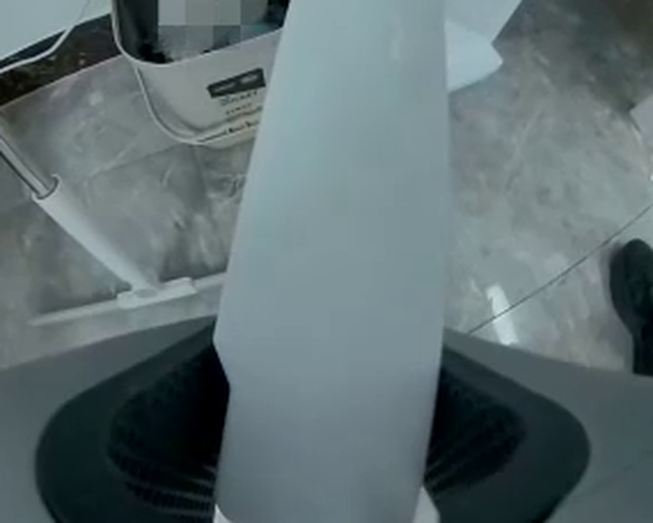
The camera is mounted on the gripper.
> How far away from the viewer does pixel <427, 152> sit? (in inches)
3.4 inches.
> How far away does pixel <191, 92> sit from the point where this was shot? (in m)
Pixel <191, 92> sits about 0.299 metres away.
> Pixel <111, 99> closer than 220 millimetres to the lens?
no
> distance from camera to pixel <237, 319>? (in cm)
8.3 centimetres or so.
